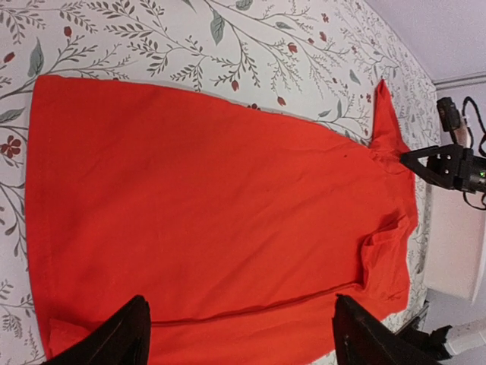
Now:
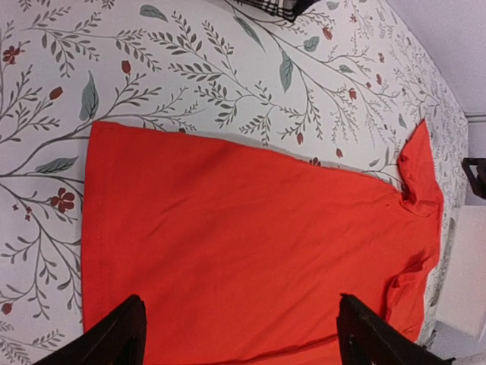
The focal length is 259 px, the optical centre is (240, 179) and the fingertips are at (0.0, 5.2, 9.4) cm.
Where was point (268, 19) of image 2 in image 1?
out of view
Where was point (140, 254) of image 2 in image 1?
[78, 193]
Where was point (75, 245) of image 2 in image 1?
[20, 189]
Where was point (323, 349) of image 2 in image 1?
[294, 311]
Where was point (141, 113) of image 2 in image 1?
[80, 67]
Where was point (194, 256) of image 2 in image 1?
[131, 196]
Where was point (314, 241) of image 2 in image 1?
[262, 187]
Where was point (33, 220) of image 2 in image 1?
out of view
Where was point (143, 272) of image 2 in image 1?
[82, 212]
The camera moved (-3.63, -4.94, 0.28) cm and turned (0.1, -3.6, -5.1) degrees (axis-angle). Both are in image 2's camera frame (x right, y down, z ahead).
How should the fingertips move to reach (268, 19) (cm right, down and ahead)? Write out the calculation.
In image 1: out of view, so can't triangulate
Estimated depth ≈ 20.5 cm
Right of the camera ≈ 2.5 cm
Down from the camera ≈ -14.6 cm
Offset = (right, down, depth) - fingertips = (2.5, -14.6, 20.5) - (0.0, 5.2, 9.4) = (2.5, -19.8, 11.1) cm
If I closed now, would that point be between the fingertips? no
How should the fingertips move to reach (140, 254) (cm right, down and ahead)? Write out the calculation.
In image 1: (78, 193)
Lens distortion: too large to triangulate
Estimated depth ≈ 16.0 cm
Right of the camera ≈ -6.7 cm
Down from the camera ≈ 5.0 cm
Offset = (right, down, depth) - fingertips = (-6.7, 5.0, 16.0) - (0.0, 5.2, 9.4) = (-6.7, -0.2, 6.6) cm
If I closed now, would that point be between the fingertips? no
